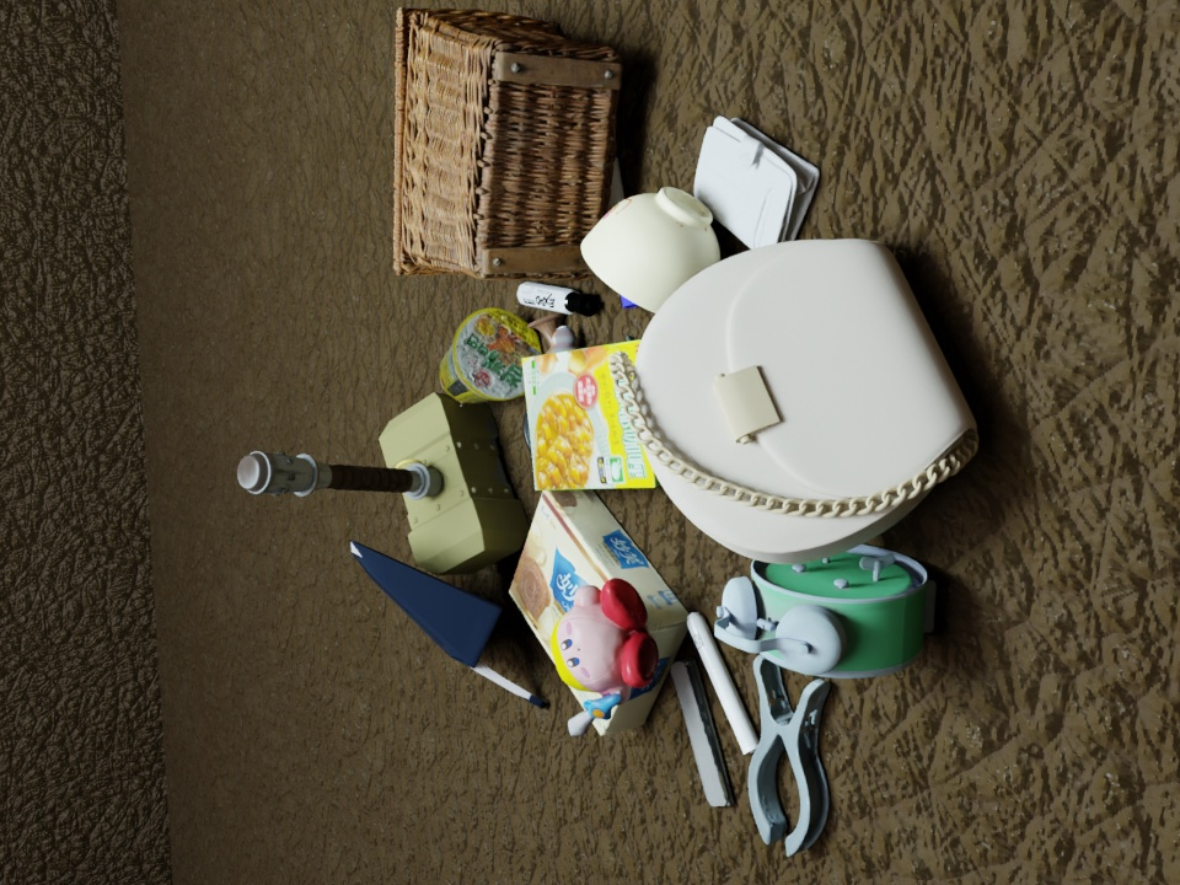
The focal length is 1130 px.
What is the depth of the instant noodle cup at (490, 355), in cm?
121.7
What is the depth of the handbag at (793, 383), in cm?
78.0
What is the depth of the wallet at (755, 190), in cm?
88.8
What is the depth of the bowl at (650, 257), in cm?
92.1
